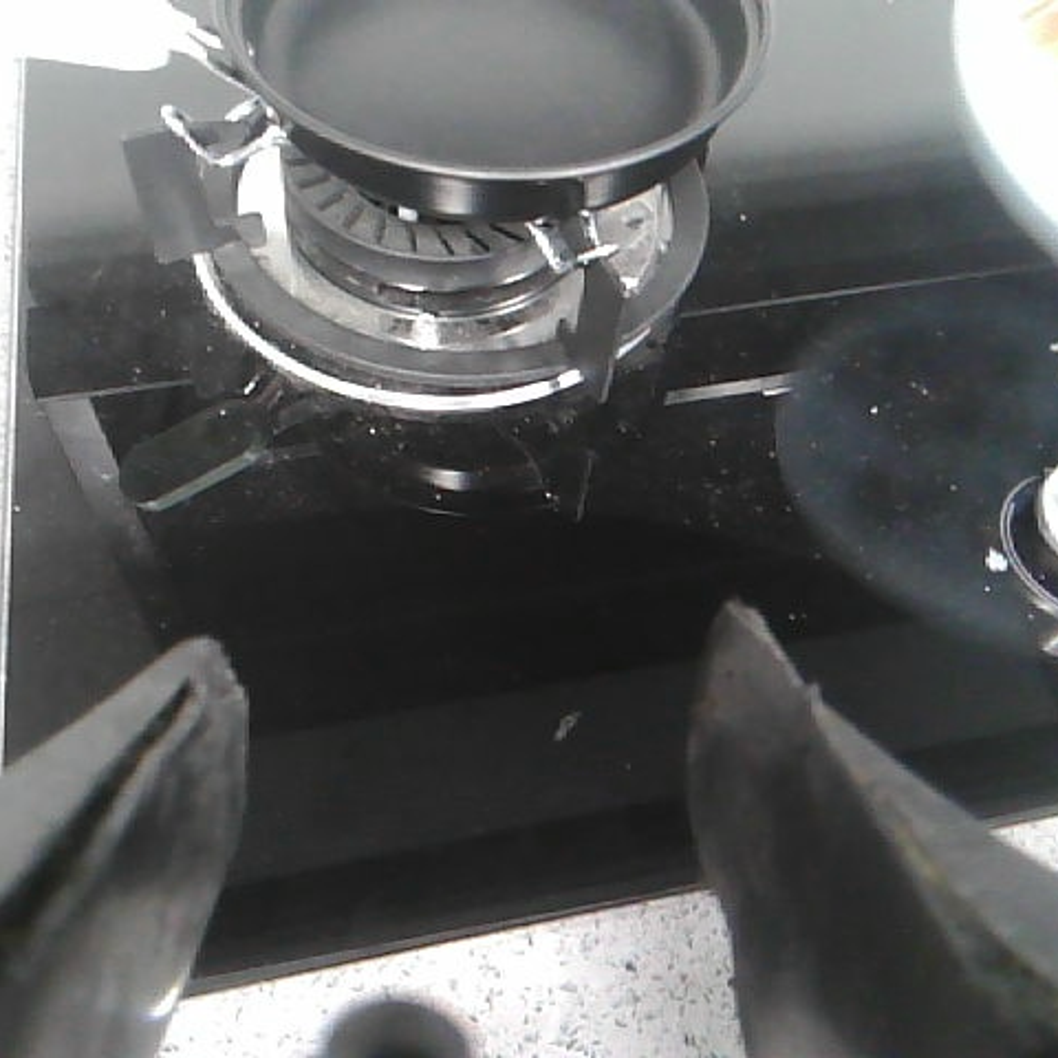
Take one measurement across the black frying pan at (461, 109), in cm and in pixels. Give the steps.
Real span ≈ 12.2 cm
Edge pixels: (276, 110), (730, 110)
Apparent span = 730 − 276 = 454 px
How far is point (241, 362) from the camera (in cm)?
35.3
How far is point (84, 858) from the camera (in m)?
0.077
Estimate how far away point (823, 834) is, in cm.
8.7
